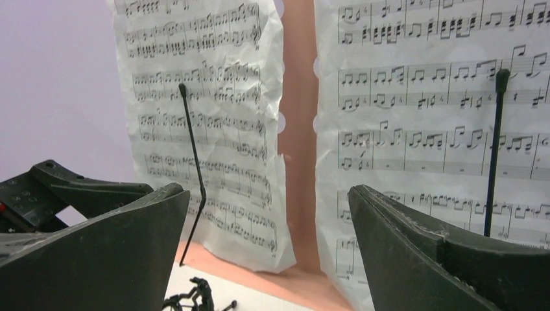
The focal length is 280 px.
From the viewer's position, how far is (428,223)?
0.09 metres

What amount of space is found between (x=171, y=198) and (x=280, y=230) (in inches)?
4.91

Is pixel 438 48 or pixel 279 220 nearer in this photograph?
pixel 438 48

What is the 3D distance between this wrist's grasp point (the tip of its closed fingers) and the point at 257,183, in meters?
0.09

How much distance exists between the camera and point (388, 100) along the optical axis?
19.3 centimetres

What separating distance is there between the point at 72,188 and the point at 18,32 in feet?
1.68

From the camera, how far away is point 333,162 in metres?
0.21

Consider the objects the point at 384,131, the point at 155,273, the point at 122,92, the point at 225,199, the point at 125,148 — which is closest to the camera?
the point at 155,273

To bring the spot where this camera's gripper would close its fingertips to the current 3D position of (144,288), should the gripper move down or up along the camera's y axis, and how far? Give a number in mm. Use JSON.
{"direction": "down", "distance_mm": 30}

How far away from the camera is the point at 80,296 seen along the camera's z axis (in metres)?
0.07

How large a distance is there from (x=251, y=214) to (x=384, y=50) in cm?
16.9

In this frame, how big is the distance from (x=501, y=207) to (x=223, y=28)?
0.23m

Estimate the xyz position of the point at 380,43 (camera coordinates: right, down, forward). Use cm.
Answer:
(7.2, -7.5, 18.8)

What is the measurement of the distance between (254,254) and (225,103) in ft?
0.46

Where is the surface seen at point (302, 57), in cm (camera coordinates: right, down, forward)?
(2.3, -7.6, 22.1)

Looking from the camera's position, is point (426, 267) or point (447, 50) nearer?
point (426, 267)

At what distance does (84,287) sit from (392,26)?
0.673 ft

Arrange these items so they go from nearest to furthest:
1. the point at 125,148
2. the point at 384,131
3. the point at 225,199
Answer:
the point at 384,131, the point at 225,199, the point at 125,148

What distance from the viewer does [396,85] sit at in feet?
0.62

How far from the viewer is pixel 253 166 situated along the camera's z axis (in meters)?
0.23

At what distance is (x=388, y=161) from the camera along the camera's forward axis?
20.0 centimetres

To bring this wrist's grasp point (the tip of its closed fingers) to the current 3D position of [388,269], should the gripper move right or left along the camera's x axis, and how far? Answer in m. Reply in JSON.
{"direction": "right", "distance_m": 0.045}

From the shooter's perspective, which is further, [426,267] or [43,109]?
[43,109]

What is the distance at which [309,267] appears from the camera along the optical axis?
10.10 inches

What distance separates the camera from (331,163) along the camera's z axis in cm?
21.6

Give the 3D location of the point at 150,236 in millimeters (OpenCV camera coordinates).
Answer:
(-46, 31, 105)

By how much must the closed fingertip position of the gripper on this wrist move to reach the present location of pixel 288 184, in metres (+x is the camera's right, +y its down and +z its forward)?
(0.016, 0.007, 0.093)
